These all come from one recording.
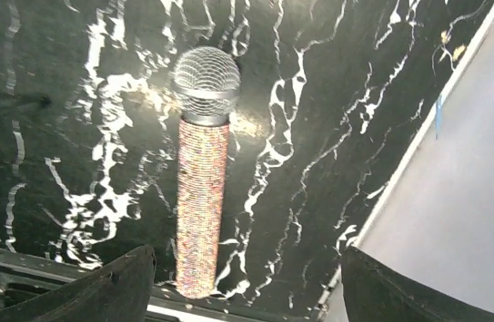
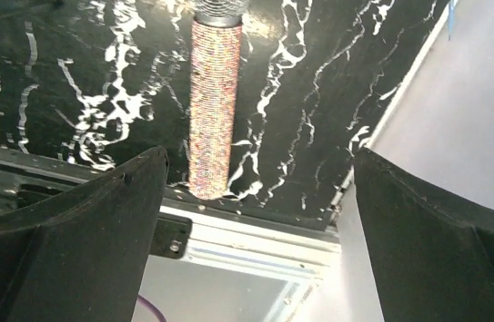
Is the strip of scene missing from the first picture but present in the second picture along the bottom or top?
bottom

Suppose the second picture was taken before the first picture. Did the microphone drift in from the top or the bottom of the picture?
the top

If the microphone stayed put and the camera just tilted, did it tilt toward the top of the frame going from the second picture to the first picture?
yes

